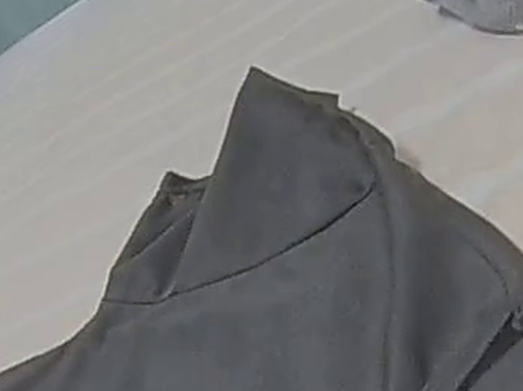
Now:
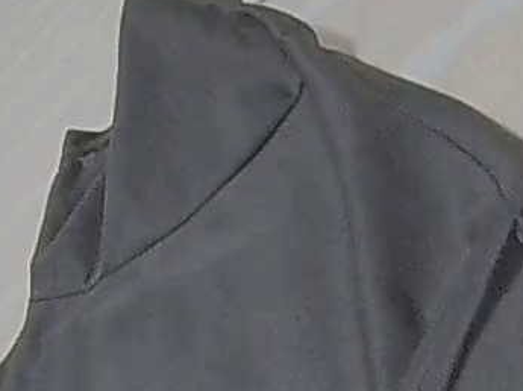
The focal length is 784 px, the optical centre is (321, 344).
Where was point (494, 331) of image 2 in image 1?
[480, 386]
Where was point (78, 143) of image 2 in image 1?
[173, 184]
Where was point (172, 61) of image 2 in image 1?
[272, 139]
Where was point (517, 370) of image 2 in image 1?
out of view
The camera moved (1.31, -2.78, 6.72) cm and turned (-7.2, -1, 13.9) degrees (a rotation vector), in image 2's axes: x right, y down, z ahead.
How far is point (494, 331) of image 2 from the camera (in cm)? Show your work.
Same point in image 1: (480, 386)
Lens distortion: small
Without the rotation = (480, 386) rotated by (7.2, 1, -13.9) degrees = (488, 247)
Shift in y = 247 − 331 = -84 px
Pixels from centre = 247 − 344 = -97 px
Depth = (focal length × move down − pixels from centre × move ahead) / shift = (784 × (-2.78) − (-97) × 6.72) / (-84) = (-2179.52 − (-651.84)) / (-84) = -1527.68 / (-84) = 18.2 cm
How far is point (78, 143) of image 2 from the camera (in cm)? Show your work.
Same point in image 1: (173, 184)
Lens distortion: too large to triangulate
Estimated depth ≈ 35.6 cm
